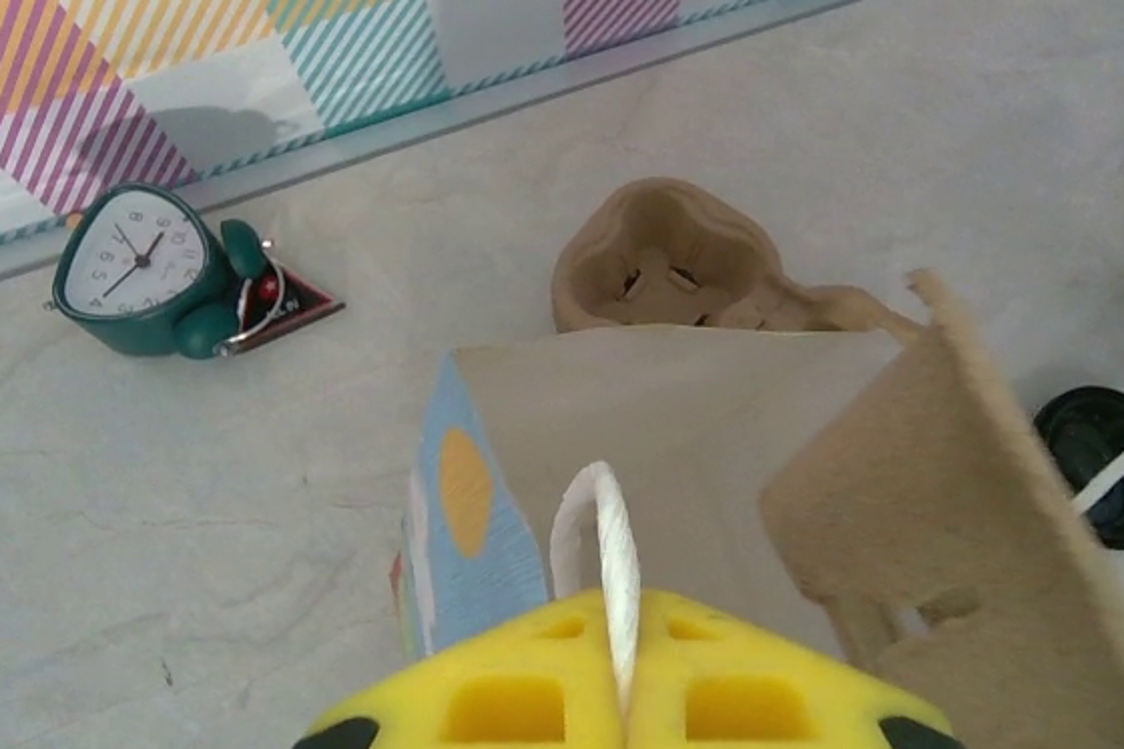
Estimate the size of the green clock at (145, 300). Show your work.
True span ~ 9.0 cm
Opposite edges: (122, 353), (188, 208)
Apparent span = sqrt((188 - 122)**2 + (353 - 208)**2) = 159 px
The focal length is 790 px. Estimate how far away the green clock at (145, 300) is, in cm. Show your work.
Distance = focal length * true span / apparent span = 790 * 9.0 / 159 = 44.7 cm
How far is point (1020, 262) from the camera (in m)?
0.503
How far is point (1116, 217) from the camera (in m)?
0.518
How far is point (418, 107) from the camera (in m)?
0.547
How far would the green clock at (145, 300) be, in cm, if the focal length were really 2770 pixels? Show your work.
Distance = focal length * true span / apparent span = 2770 * 9.0 / 159 = 156.8 cm
